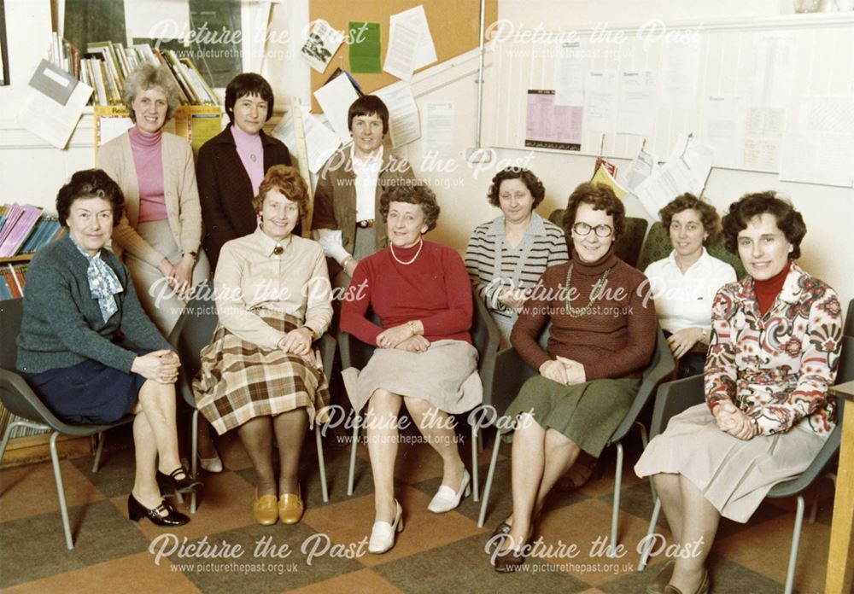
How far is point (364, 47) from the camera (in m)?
4.41
